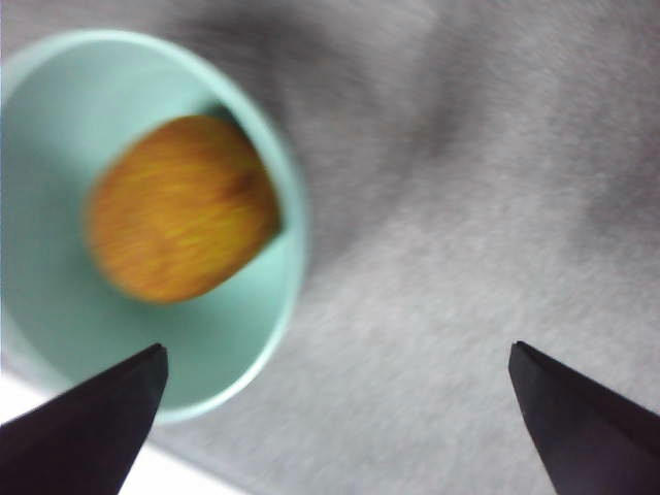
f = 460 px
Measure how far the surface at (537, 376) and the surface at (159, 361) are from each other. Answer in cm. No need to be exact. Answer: It's about 9 cm.
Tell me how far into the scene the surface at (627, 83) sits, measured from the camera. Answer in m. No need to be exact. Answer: Depth: 0.15 m.
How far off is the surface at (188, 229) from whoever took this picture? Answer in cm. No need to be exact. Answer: It's about 15 cm away.
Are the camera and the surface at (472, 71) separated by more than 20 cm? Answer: no
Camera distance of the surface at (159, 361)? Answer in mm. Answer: Maybe 119 mm.
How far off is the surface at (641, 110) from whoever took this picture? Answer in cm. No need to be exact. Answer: It's roughly 15 cm from the lens.
